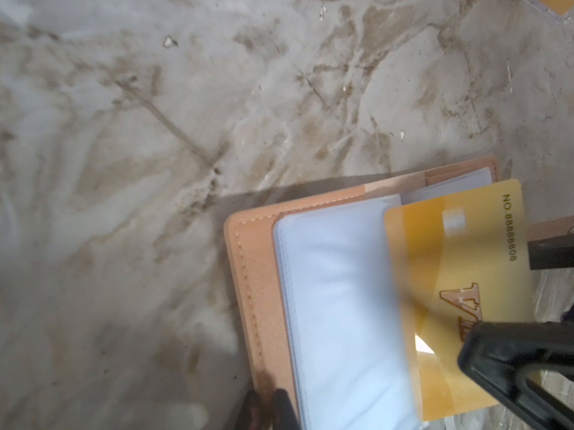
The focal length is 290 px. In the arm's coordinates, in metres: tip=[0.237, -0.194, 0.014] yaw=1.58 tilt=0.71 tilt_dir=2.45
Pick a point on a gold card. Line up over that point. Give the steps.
Gold card: at (458, 235)
Spot straight below the gripper: (261, 401)
Offset right in the image ≈ 0.073 m
Offset up in the image ≈ 0.052 m
Image right, in the arm's axes = (cos(yaw), sin(yaw)) = (cos(1.58), sin(1.58)) = (-0.009, 1.000)
Image up, in the arm's axes = (-sin(yaw), cos(yaw)) = (-1.000, -0.009)
Move = offset right · image right + offset up · image up = 0.073 · (-0.009, 1.000) + 0.052 · (-1.000, -0.009) = (-0.053, 0.073) m
Goal = tip + move = (0.237, -0.194) + (-0.053, 0.073) = (0.184, -0.121) m
Distance to move = √((-0.053)² + 0.073²) = 0.090 m
Already lined up (within 0.02 m)? 0.090 ≥ 0.02, so no
